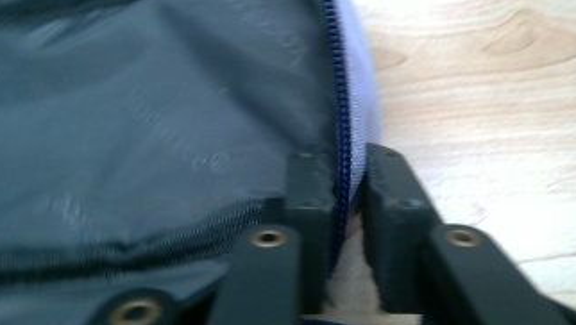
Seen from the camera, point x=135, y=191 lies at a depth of 12.1cm.
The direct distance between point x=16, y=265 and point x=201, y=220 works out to 5.4cm.
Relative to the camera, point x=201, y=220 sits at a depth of 11.1cm.
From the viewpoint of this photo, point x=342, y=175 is 9.1cm away.
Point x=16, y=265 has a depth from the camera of 11.4cm.
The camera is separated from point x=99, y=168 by 12.9cm.
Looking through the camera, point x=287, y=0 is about 15.2cm away.
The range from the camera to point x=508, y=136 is 12.6cm.
